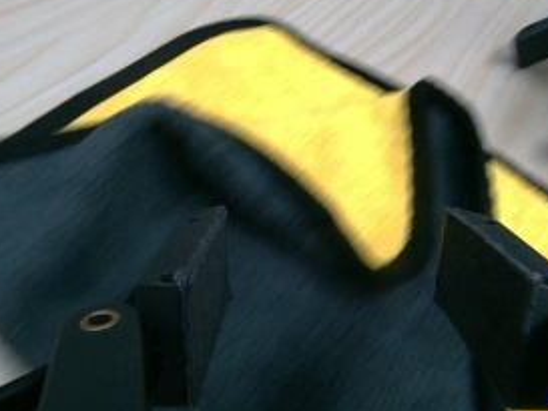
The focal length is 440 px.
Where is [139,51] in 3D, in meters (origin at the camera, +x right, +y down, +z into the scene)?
(-0.063, -0.073, 0.210)

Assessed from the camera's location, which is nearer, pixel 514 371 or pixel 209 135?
pixel 514 371

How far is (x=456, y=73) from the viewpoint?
247mm

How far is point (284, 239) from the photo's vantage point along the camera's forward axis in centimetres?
15.5

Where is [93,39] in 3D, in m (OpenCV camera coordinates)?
(-0.084, -0.078, 0.209)

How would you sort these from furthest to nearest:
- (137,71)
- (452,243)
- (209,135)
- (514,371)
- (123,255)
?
(137,71)
(209,135)
(123,255)
(452,243)
(514,371)

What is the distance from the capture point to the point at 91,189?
0.153m

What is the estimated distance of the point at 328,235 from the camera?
0.523 feet

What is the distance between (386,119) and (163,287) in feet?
0.550

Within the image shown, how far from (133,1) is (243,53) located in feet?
0.219

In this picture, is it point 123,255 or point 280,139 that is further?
point 280,139

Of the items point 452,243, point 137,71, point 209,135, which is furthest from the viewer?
point 137,71

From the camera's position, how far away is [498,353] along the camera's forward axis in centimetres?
7.6

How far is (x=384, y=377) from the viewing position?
132mm

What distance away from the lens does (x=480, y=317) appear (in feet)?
0.268

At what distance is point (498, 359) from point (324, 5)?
0.237 metres

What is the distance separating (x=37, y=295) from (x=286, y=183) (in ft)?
0.295

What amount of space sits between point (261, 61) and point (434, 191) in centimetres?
10.5

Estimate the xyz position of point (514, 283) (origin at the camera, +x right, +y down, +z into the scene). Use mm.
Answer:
(41, 13, 71)

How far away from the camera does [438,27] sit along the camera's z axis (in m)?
0.271

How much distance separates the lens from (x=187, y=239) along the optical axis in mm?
85

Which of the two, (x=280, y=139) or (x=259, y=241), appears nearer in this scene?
(x=259, y=241)

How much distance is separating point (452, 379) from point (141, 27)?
0.207m
